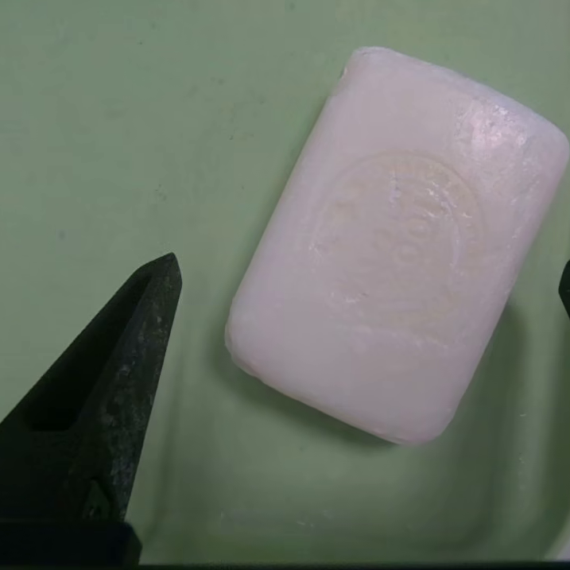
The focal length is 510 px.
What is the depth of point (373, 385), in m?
0.117
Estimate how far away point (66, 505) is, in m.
0.064
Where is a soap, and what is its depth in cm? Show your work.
Location: (395, 246)
Opposite edges: (319, 410), (472, 80)
Apparent span = sqrt((472 - 319)**2 + (410 - 80)**2) = 364 px
Real span ~ 8.4 cm
Distance = focal length * real span / apparent span = 510 * 8.4 / 364 = 11.8 cm
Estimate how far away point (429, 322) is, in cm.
11.8
